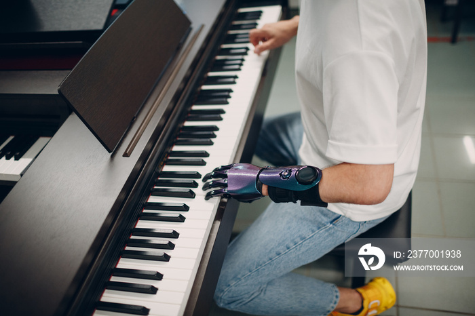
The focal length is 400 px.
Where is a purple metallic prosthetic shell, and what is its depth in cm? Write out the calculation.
Location: (291, 177)
Opposite edges: (259, 177), (321, 177)
Size in pixels = 321 - 259 = 62 px
Actual size ≈ 11.2 cm
Distance from the camera = focal length · actual size / size in pixels = 400 · 11.2 / 62 = 72.3 cm
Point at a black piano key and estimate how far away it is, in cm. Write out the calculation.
Location: (122, 308)
Opposite edges: (96, 305), (149, 311)
Size in pixels = √((149 - 96)² + (311 - 305)²) = 53 px
Actual size ≈ 9.3 cm
Distance from the camera = focal length · actual size / size in pixels = 400 · 9.3 / 53 = 70.2 cm
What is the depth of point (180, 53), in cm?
103.6
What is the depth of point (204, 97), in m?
1.047
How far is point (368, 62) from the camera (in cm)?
57.9
